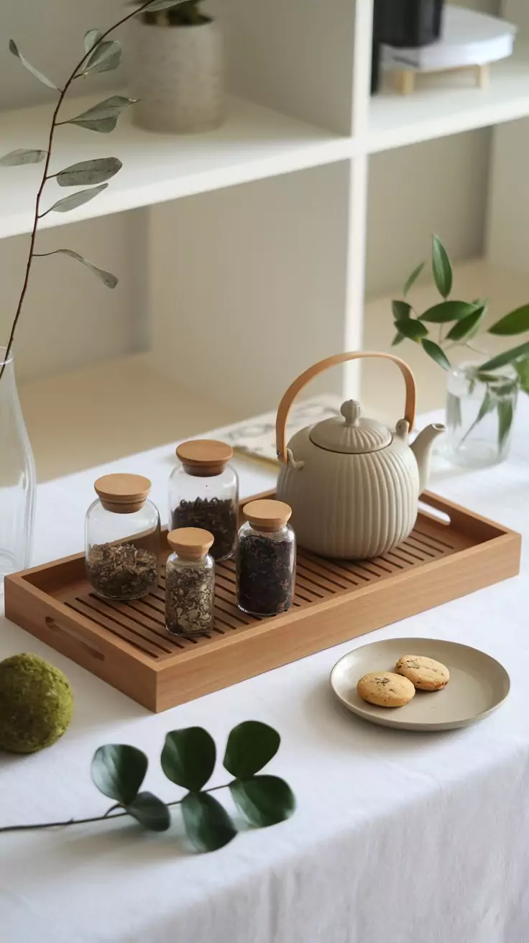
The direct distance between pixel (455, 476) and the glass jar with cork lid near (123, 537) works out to 0.48 m.
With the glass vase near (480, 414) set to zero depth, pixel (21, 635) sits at -0.36 m.
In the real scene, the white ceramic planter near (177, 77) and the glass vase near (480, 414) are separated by 0.57 m, point to point.
